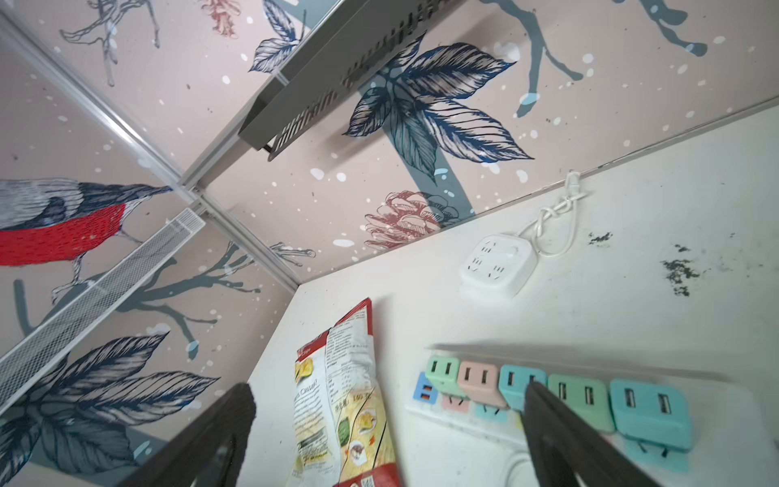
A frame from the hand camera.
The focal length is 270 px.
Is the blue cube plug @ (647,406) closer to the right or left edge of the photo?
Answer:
right
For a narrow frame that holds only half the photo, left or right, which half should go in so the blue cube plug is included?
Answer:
right
